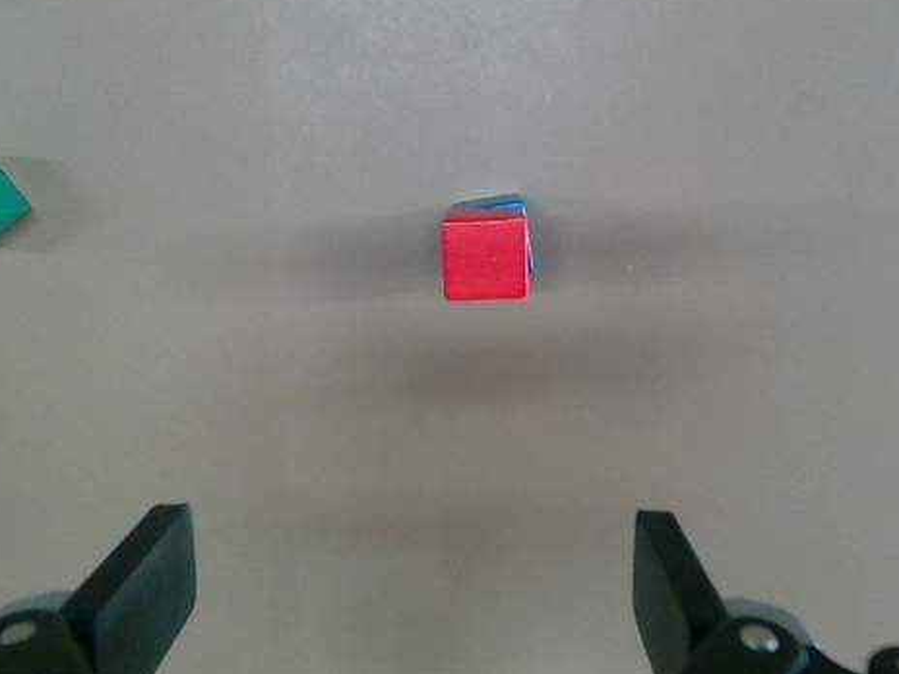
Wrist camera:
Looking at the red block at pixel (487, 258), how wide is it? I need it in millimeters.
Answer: The red block at pixel (487, 258) has a width of 48 millimeters.
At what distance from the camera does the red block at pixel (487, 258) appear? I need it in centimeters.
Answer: In this image, the depth of the red block at pixel (487, 258) is roughly 42.7 centimeters.
